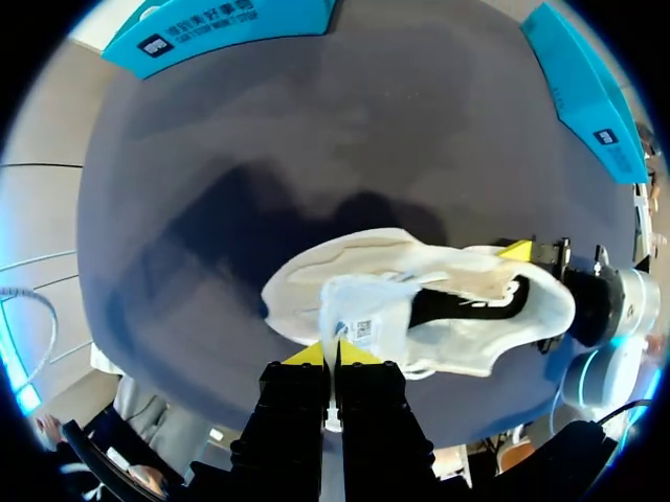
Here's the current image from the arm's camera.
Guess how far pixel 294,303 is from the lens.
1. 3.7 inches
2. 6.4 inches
2

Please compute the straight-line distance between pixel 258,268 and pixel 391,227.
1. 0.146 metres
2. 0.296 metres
1

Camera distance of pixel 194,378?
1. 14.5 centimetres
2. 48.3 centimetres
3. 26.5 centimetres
3

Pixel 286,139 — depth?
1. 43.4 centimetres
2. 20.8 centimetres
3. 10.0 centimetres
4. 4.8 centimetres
2

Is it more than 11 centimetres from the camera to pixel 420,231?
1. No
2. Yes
2

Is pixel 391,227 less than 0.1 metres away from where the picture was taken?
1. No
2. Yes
1

